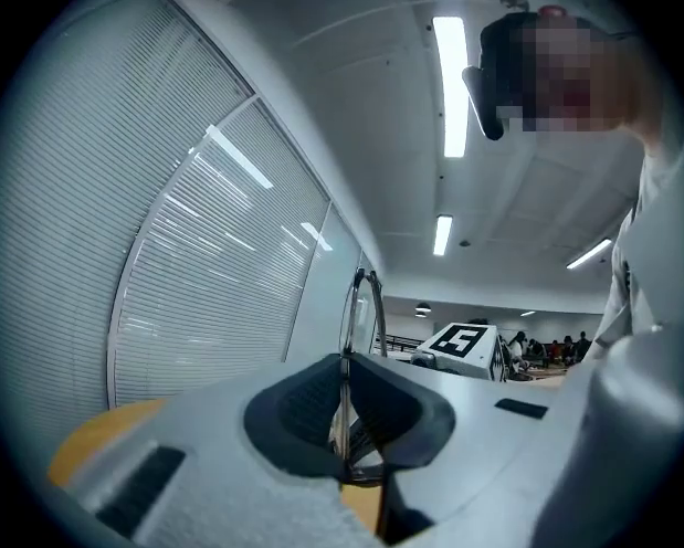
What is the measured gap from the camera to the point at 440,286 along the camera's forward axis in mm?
3789

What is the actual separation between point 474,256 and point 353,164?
3.62 meters

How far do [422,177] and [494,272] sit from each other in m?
3.10

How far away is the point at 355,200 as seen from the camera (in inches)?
82.78

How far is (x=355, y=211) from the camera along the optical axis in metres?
2.15

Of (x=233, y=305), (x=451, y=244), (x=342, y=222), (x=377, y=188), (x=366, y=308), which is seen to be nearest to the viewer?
(x=233, y=305)

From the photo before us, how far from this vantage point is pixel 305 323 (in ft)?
4.57

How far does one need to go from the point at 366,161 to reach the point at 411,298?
327.3 centimetres

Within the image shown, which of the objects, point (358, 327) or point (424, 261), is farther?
point (424, 261)

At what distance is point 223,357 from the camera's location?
0.74 m

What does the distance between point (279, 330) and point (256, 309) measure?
0.872 feet

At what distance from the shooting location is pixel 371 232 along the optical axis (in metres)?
2.84

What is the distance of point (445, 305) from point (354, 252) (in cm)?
342.4

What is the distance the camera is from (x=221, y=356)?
729 mm

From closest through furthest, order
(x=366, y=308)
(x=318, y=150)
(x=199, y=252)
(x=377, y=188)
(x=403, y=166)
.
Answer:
(x=199, y=252) → (x=318, y=150) → (x=403, y=166) → (x=377, y=188) → (x=366, y=308)

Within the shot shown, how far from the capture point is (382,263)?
381.4cm

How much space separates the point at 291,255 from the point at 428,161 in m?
2.27

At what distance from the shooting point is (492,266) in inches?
129.86

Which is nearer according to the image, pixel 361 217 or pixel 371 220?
pixel 361 217

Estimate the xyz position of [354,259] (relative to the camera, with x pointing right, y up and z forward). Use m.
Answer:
(0.166, 0.205, 2.266)

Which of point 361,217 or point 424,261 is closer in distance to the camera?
point 361,217

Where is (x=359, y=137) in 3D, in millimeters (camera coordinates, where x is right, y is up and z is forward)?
(232, 1811, 1836)

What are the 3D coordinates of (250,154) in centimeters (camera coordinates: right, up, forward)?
(-52.5, 68.5, 76.0)
